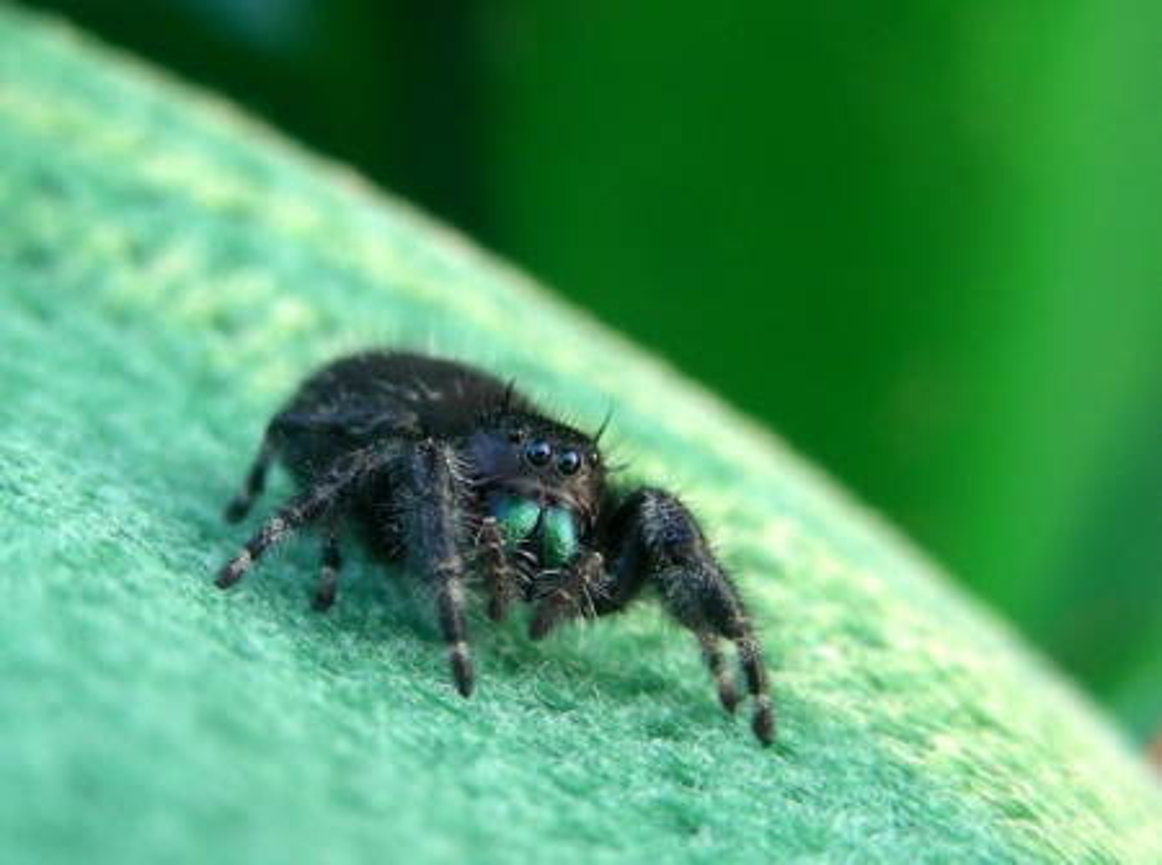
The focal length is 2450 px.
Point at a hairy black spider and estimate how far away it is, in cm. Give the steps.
Pixel: (486, 507)
Edge pixels: (275, 419), (750, 626)
Apparent span = √((750 - 275)² + (626 - 419)²) = 518 px
Physical span ≈ 1.5 cm
Depth = focal length · physical span / apparent span = 2450 · 1.5 / 518 = 7.1 cm
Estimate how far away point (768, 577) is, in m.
0.08
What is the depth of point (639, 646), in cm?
7.3
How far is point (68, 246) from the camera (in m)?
0.09
